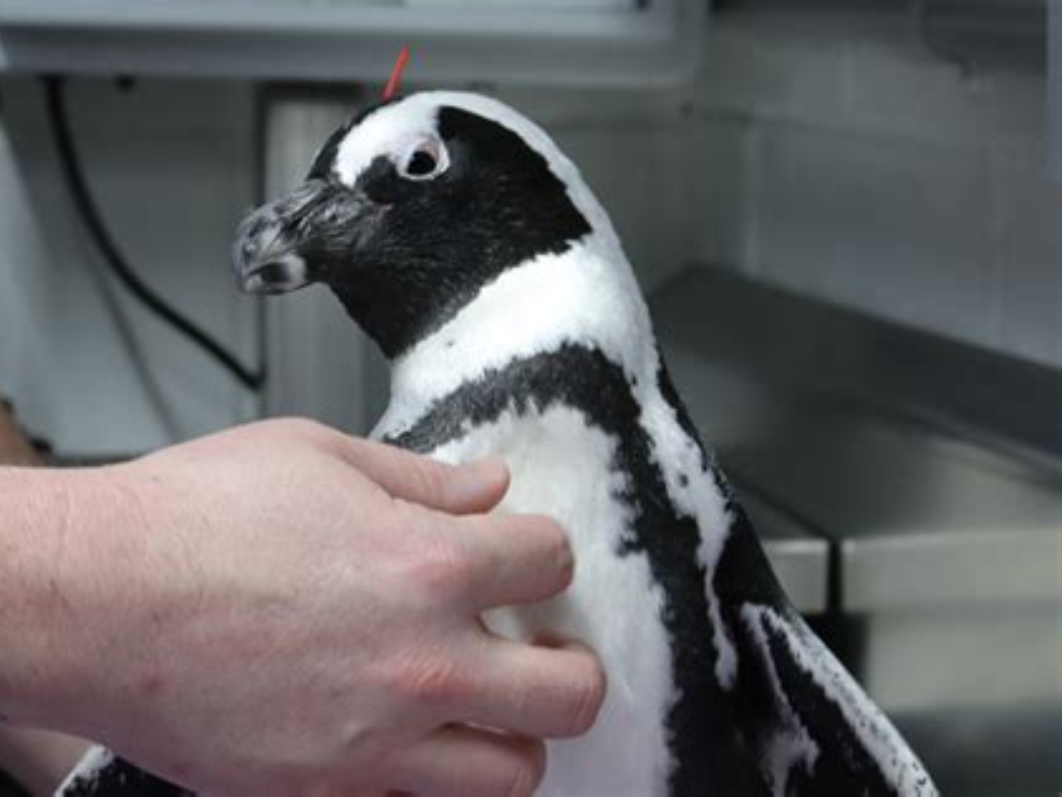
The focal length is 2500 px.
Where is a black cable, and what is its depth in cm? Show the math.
Pixel: (117, 253)
Endpoints: (44, 79), (250, 389)
Size in pixels = sqrt((250 - 44)^2 + (389 - 79)^2) = 372 px
Real size ≈ 22.0 cm
Depth = focal length * real size / size in pixels = 2500 * 22.0 / 372 = 147.8 cm
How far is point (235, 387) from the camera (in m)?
1.552
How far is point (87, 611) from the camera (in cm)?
67.7
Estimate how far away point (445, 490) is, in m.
0.719
